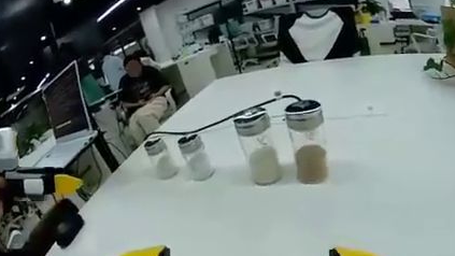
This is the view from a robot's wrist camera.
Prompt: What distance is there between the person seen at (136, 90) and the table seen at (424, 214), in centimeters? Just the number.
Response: 243.7

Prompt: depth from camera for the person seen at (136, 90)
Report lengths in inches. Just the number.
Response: 82.5

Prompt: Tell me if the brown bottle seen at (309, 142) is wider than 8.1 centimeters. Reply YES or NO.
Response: NO

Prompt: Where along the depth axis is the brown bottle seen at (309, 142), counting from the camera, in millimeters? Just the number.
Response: 317

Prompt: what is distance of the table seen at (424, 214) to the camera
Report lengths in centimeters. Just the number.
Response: 22.7

